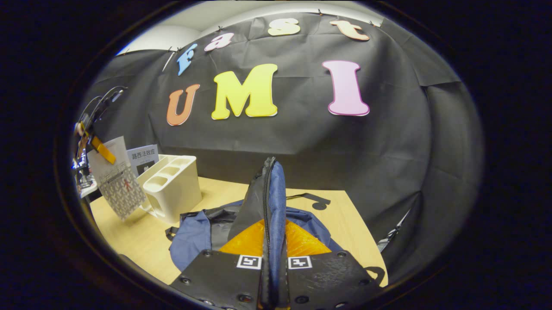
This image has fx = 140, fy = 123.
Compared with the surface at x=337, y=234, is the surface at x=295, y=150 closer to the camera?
no
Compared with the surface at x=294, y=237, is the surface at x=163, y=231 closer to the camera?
no
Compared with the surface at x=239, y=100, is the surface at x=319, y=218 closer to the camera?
yes
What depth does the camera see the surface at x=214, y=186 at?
approx. 65.7 cm
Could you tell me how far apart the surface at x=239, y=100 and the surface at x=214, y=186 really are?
approx. 48.4 cm
